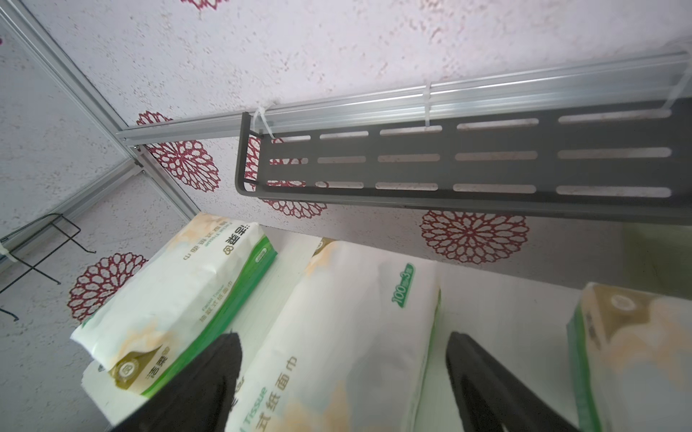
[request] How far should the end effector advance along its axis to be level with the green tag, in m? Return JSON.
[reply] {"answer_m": 0.041}
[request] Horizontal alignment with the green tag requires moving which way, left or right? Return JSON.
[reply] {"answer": "right"}
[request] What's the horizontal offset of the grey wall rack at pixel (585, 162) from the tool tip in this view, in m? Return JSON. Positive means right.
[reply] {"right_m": 0.223}
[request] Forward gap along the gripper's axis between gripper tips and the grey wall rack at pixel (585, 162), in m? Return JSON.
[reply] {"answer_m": 0.158}
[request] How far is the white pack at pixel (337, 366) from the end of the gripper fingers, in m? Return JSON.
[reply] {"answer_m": 0.032}
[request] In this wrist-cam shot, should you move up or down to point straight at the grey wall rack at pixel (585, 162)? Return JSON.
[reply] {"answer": "up"}
